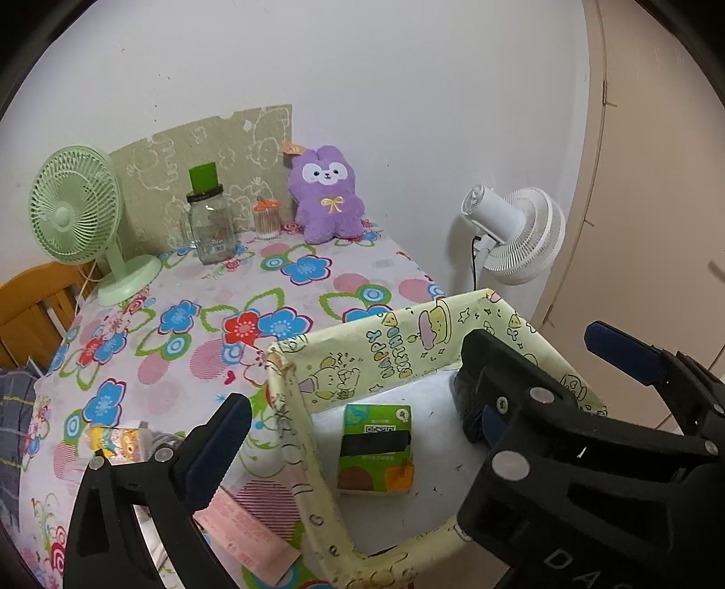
- Depth estimate for the floral-clothed table at pixel (181,326), please. In metres, please. Round it. Just the number.
= 0.33
- Can you measure pixel (544,152) to the purple plush toy at pixel (328,195)? In metres, please. Round it. Just the number.
= 0.81
- What's the camera's distance to the purple plush toy at pixel (328,195)? In metres, please. Round it. Just the number.
= 0.49
- what depth is the green tissue packet at pixel (376,449) at
In metres, please. Round it. Just the number.
= 0.19
- Determine the additional camera distance of pixel (323,294) over pixel (286,430). In metres, please. Round it. Just the number.
= 0.26
